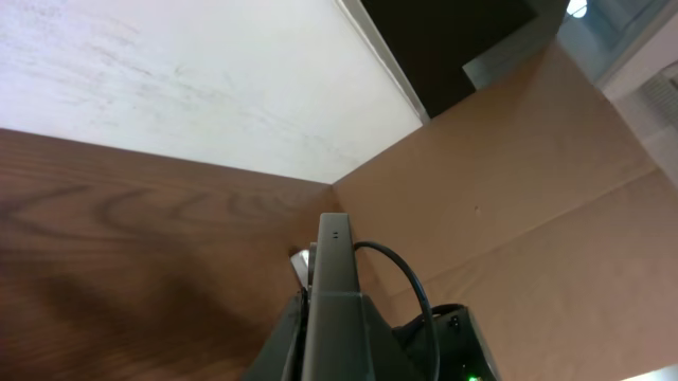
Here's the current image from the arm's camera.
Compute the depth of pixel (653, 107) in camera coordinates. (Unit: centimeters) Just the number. 259.1
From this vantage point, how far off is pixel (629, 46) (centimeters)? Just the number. 173.1
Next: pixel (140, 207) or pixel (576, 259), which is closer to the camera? pixel (140, 207)
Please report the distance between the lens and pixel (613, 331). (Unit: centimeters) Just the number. 82.7
